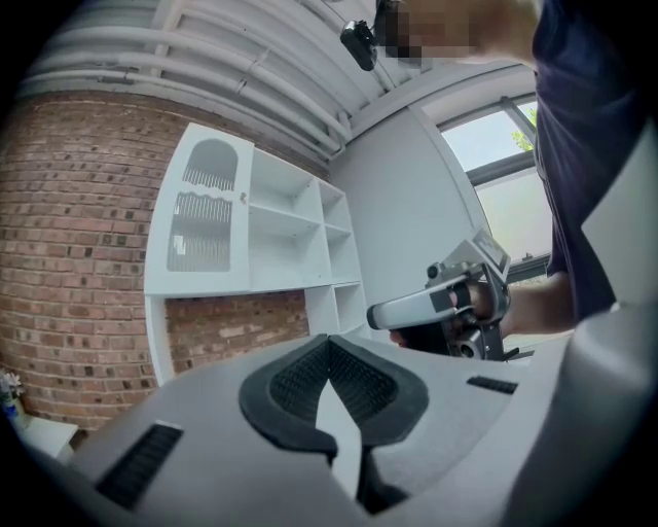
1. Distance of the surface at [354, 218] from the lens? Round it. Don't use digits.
one hundred thirty-nine centimetres
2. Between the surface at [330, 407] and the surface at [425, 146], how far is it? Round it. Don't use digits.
one hundred seventy-eight centimetres
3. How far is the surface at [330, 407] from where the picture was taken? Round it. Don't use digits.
fifty-one centimetres
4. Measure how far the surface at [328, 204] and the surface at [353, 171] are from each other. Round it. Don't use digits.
sixty centimetres
